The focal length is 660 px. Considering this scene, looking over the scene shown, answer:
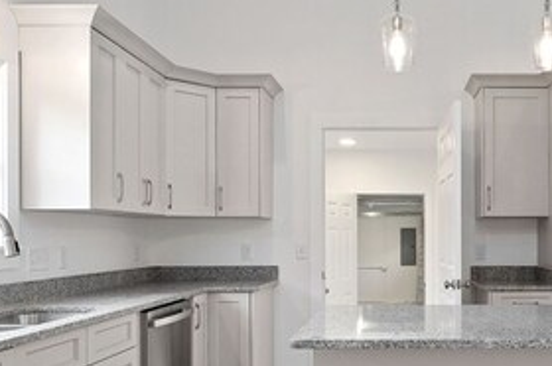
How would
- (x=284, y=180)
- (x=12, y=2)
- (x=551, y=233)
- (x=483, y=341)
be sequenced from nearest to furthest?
(x=483, y=341), (x=12, y=2), (x=551, y=233), (x=284, y=180)

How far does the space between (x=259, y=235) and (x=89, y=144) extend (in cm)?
170

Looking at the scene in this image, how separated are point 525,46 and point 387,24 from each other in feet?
8.41

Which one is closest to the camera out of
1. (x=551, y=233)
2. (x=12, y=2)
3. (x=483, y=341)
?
(x=483, y=341)

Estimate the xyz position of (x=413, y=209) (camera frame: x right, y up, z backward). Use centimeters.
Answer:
(187, -36, -875)

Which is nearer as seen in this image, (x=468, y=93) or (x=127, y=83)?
(x=127, y=83)

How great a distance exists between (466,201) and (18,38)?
2.84 m

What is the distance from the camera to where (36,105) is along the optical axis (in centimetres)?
350

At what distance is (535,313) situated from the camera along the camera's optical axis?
2.55m

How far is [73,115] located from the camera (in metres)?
3.46

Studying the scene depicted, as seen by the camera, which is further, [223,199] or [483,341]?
[223,199]

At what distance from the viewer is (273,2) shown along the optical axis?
195 inches

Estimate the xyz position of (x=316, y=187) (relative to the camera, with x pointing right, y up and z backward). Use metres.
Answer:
(0.31, -0.04, -4.79)

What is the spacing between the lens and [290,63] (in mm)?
4906

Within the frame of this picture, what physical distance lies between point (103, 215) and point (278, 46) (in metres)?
1.75

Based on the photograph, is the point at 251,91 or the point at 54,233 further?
the point at 251,91

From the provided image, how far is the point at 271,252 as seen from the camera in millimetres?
4833

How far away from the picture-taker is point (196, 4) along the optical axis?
16.6ft

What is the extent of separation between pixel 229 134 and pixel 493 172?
182 cm

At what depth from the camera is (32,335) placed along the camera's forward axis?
2322mm

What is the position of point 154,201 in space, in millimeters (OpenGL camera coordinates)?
(-707, -127, -4192)

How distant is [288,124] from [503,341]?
314 cm

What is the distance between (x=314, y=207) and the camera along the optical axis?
4777 millimetres
